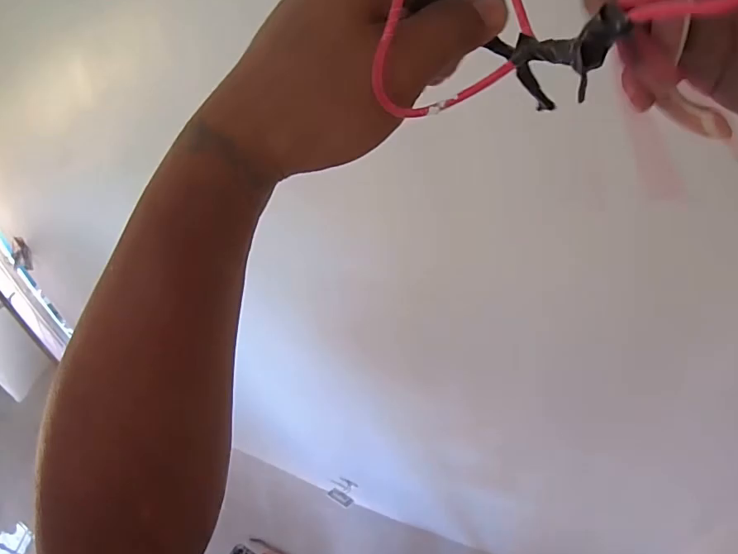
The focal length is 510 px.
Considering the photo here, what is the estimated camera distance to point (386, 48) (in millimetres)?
150

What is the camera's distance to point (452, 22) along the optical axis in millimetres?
166

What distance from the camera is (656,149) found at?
1.906 ft

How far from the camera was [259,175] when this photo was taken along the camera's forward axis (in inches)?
6.85

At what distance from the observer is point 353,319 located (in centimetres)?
126.4
